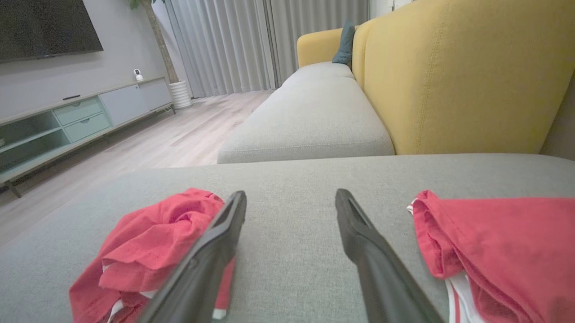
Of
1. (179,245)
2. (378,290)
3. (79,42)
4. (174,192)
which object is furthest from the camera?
(79,42)

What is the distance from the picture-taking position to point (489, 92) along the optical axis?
442 mm

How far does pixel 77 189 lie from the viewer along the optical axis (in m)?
1.453

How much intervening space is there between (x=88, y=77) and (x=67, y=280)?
2.946m

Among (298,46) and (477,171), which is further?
(298,46)

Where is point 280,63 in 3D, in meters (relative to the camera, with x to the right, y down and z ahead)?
(-0.114, -1.876, 3.548)

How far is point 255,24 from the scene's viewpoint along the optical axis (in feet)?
10.792

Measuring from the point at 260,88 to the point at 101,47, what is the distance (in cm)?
215.4

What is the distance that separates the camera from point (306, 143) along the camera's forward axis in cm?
65.6

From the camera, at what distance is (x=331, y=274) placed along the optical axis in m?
0.233

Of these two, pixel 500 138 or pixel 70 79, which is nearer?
pixel 500 138

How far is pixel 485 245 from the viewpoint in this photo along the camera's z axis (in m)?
0.191

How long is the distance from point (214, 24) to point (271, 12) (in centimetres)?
92.3

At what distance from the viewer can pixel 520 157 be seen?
0.393 meters

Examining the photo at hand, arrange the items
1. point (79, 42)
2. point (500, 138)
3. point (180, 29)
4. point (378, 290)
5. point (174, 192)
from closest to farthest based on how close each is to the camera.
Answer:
point (378, 290)
point (174, 192)
point (500, 138)
point (79, 42)
point (180, 29)

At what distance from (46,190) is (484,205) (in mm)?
2337

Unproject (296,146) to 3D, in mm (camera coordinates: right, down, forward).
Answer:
(27, -98, 660)

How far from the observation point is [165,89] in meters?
2.897

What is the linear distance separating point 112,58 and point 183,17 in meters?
1.500

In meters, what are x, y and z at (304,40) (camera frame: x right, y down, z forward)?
(0.196, -1.634, 2.552)

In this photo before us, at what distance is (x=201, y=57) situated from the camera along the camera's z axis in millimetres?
3681

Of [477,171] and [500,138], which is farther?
[500,138]

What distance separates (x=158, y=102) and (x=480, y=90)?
3197 mm
